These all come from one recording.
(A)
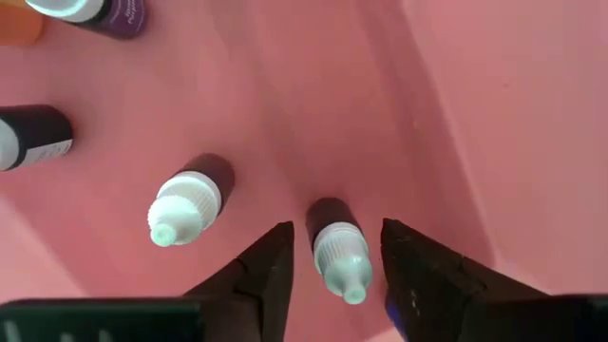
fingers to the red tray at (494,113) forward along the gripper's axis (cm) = 2.4
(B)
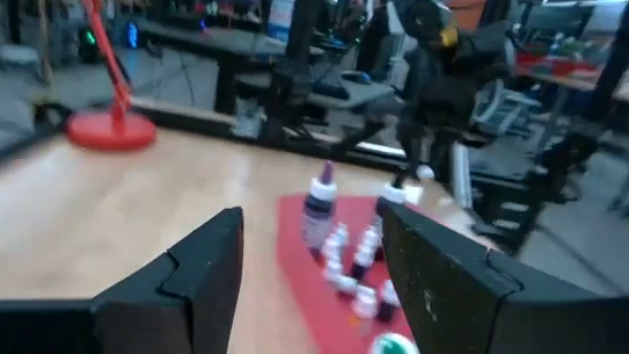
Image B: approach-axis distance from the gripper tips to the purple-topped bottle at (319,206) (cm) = 27.4
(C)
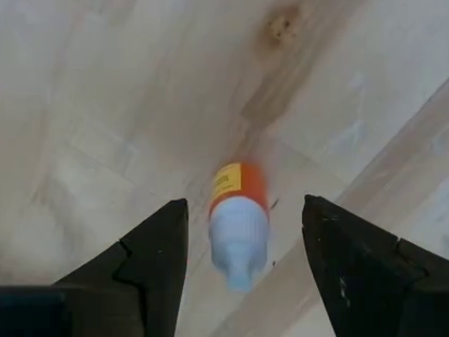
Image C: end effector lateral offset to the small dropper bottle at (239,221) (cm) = 0.2 to the left
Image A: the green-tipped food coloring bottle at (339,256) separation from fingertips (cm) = 2.5
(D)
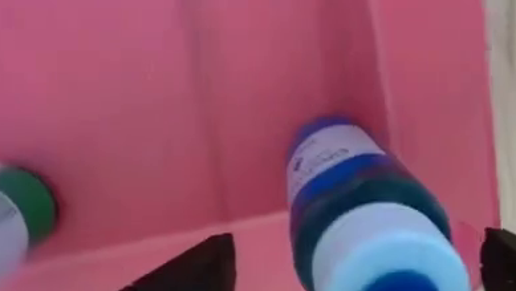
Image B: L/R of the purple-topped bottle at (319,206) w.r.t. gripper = right
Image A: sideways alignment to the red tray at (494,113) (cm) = 6.3 to the right
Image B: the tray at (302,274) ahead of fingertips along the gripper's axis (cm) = 20.9
